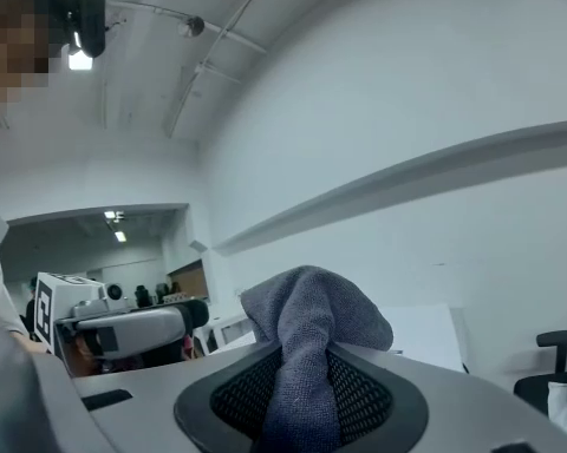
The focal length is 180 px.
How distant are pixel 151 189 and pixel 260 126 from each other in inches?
60.48

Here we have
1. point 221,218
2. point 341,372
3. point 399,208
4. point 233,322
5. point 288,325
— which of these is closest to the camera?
point 341,372

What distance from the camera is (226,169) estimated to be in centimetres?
178.0

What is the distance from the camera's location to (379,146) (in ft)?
2.39

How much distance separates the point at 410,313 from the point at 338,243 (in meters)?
0.78

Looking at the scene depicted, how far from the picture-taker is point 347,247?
998mm

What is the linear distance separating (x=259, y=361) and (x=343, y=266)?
1.03 m

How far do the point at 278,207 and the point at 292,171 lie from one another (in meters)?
0.26

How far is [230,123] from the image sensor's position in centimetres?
171.0

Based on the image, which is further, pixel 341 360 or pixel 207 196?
pixel 207 196

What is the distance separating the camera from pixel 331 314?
0.10m

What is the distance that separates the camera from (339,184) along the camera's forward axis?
35.09 inches

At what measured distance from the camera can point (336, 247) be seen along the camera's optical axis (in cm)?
105.7

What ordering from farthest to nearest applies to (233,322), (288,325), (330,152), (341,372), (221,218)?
(221,218), (233,322), (330,152), (288,325), (341,372)

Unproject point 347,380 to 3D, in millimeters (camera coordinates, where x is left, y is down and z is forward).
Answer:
(-30, 74, 63)

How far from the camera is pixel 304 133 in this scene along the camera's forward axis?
105.2 cm

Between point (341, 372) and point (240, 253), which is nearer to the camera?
point (341, 372)

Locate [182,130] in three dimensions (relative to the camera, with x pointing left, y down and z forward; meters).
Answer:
(1.326, -1.288, 2.133)

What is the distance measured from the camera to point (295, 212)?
128.9 centimetres

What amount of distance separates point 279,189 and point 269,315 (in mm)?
1155

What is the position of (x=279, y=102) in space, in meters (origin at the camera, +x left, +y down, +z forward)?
(0.045, -0.908, 1.202)

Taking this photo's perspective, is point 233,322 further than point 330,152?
Yes

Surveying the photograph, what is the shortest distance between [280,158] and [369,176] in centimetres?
62.8
